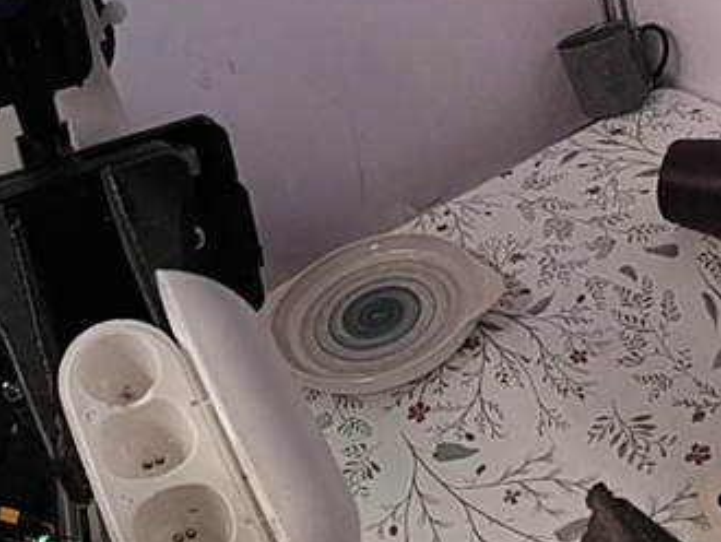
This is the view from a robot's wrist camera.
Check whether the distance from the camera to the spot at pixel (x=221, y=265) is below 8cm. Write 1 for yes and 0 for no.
0
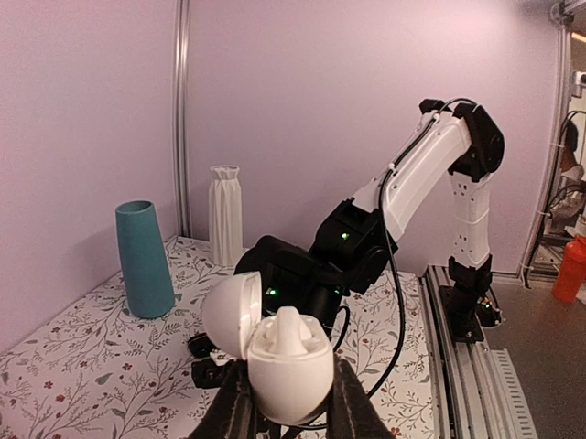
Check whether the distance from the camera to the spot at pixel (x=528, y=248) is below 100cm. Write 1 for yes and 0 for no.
1
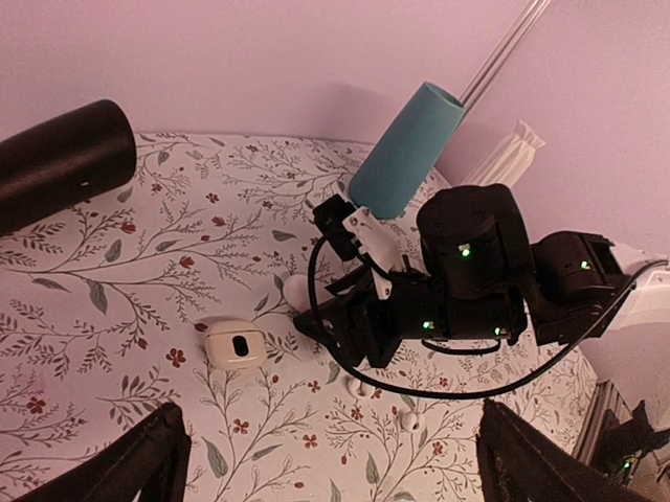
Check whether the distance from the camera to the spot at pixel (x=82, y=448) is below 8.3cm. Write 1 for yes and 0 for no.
0
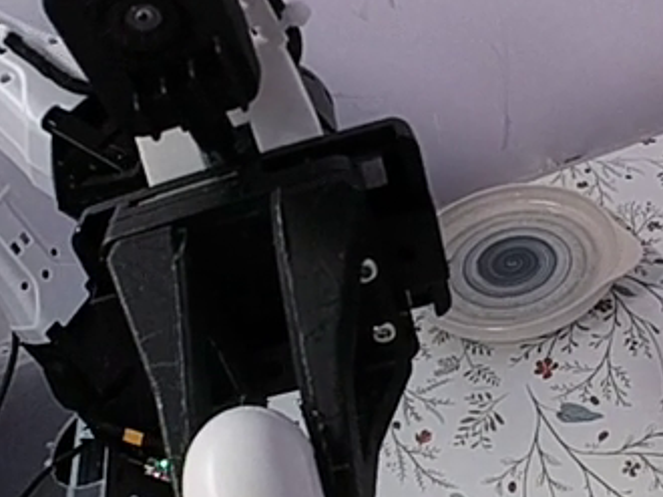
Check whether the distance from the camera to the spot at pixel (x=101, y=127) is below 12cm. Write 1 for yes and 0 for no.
0
